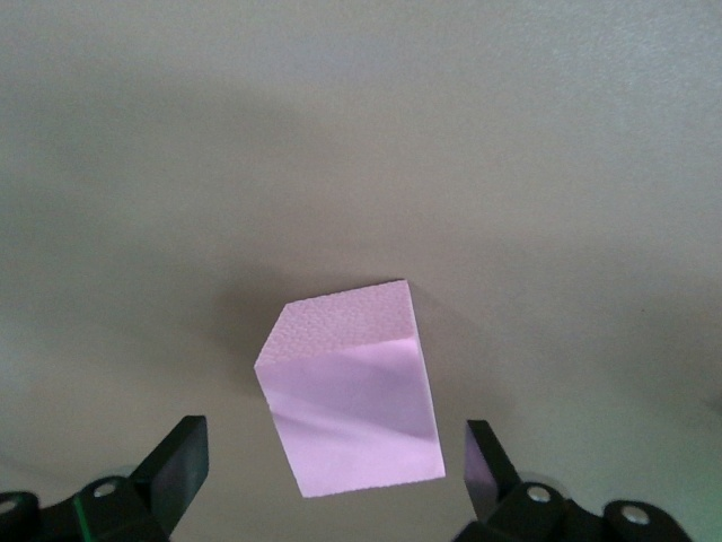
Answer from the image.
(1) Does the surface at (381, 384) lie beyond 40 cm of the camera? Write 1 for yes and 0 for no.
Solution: 0
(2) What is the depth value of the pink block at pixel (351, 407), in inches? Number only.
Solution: 6.0
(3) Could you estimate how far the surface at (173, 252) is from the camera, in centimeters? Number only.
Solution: 21.3
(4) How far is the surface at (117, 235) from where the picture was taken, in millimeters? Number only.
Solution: 211
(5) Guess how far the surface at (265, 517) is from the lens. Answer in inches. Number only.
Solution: 11.4
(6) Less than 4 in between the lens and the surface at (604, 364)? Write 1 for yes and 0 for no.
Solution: 0
